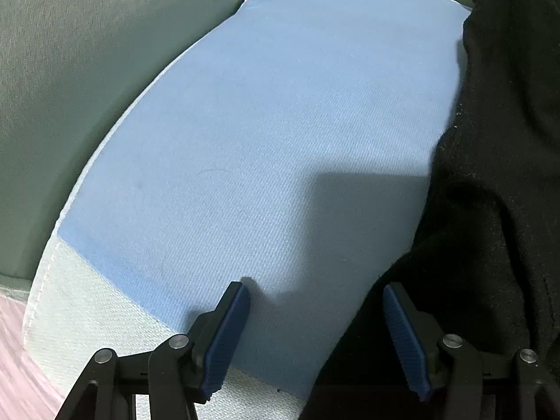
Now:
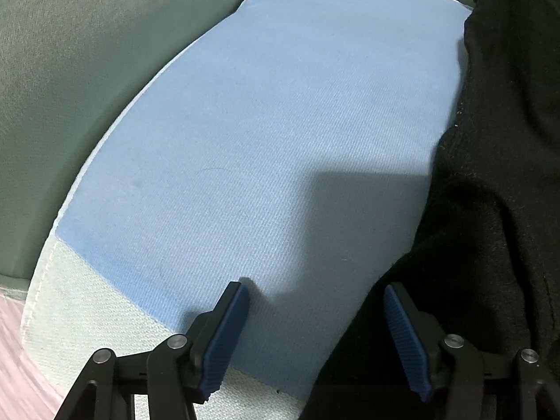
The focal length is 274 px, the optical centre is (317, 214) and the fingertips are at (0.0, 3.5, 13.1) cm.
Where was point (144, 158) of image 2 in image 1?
[145, 159]
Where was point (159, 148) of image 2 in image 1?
[160, 149]
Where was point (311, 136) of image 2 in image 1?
[311, 137]
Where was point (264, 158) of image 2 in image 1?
[264, 160]
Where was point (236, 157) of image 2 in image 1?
[237, 158]
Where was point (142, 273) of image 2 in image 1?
[143, 274]
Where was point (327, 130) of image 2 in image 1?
[327, 131]
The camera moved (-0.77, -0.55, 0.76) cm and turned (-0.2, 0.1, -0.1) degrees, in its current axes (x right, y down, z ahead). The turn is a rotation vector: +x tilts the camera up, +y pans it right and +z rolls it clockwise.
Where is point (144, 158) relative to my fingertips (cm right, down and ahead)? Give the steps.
Match in image 1: (145, 159)
Lens distortion: too large to triangulate
Depth ≈ 15.2 cm
Right of the camera ≈ -11.4 cm
Down from the camera ≈ -3.7 cm
From the fingertips = (right, down, depth) - fingertips = (-11.4, -3.7, 15.2) - (0.0, 3.5, 13.1) = (-11.4, -7.2, 2.1) cm
Between the fingers? no
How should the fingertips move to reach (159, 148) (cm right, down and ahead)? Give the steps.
Match in image 1: (160, 149)
Lens distortion: too large to triangulate
Depth ≈ 15.4 cm
Right of the camera ≈ -10.4 cm
Down from the camera ≈ -4.3 cm
From the fingertips = (right, down, depth) - fingertips = (-10.4, -4.3, 15.4) - (0.0, 3.5, 13.1) = (-10.4, -7.8, 2.3) cm
Between the fingers? no
